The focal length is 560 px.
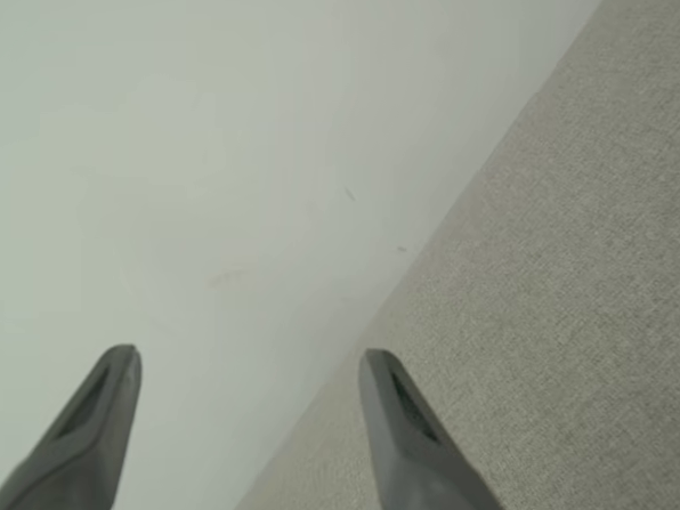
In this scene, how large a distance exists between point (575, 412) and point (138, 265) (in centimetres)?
48.2

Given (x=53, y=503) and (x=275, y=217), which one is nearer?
(x=53, y=503)

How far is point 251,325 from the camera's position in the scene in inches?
25.63

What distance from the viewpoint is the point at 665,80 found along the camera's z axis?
25.6 cm

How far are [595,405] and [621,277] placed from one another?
0.05m

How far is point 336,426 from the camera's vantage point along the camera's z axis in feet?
1.27

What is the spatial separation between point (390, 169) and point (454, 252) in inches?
10.42

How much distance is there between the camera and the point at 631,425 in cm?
18.9

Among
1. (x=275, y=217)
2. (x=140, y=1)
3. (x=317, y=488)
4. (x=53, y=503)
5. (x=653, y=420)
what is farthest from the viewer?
(x=275, y=217)

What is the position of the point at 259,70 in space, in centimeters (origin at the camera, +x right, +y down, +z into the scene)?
(-7.8, -17.3, 53.1)

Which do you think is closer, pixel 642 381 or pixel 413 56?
pixel 642 381

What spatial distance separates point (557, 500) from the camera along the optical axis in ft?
0.65

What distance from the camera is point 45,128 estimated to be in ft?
1.64

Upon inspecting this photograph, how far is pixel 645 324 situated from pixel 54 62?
0.49m

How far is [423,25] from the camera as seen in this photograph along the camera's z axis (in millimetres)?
541

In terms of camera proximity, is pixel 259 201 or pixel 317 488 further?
pixel 259 201

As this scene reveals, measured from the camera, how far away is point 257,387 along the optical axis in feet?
2.28

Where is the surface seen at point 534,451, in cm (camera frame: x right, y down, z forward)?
(7.1, 7.3, 21.6)

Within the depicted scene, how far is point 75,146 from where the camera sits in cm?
51.4

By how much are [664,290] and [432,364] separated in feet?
0.42

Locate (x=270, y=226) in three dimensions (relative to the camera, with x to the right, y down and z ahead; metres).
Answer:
(-0.076, -0.030, 0.602)

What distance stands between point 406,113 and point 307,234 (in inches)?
6.23

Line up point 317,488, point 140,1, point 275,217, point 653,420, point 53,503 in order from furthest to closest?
point 275,217, point 140,1, point 317,488, point 653,420, point 53,503
